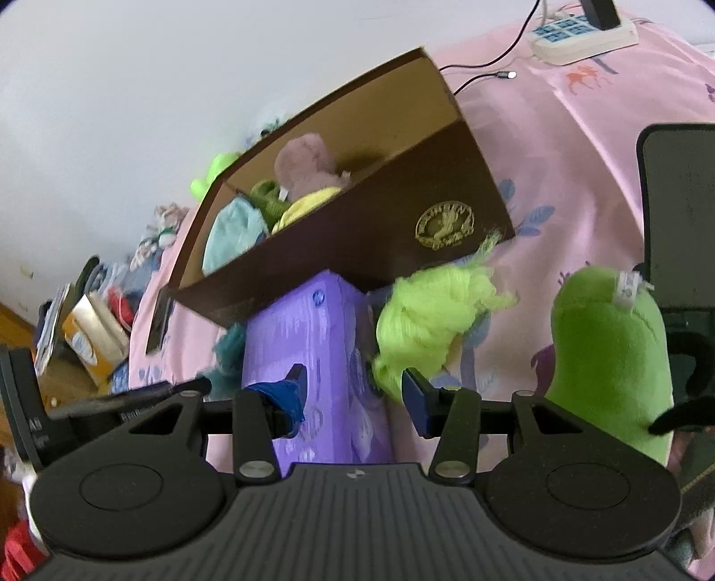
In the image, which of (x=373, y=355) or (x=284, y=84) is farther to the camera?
(x=284, y=84)

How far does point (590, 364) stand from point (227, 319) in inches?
12.80

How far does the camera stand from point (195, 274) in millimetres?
347

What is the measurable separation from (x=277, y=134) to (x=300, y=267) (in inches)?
8.87

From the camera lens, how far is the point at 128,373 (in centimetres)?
63.8

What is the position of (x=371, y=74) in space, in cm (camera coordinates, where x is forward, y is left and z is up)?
(31.2, -1.4, 23.8)

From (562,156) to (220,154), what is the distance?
65.1 cm

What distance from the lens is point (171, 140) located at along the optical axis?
0.63 m

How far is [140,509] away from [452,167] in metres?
0.21

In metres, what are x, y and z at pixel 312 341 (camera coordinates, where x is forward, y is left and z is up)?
(0.223, 0.031, -0.034)

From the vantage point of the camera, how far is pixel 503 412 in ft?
0.27

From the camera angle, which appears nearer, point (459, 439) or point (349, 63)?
point (459, 439)

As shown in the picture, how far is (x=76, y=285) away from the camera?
0.76 m

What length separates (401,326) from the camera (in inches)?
7.94

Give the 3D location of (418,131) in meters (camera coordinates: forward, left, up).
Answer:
(0.367, -0.073, 0.194)

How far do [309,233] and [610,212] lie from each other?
225 mm

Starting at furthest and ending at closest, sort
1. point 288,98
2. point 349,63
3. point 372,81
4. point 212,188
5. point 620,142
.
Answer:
point 288,98, point 349,63, point 212,188, point 372,81, point 620,142

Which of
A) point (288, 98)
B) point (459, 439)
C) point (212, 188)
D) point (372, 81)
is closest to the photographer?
point (459, 439)

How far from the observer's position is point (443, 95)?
0.32m

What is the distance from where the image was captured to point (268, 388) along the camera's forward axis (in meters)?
0.10

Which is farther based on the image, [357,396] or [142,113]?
[142,113]

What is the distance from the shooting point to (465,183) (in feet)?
0.65

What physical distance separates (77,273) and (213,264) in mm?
1269
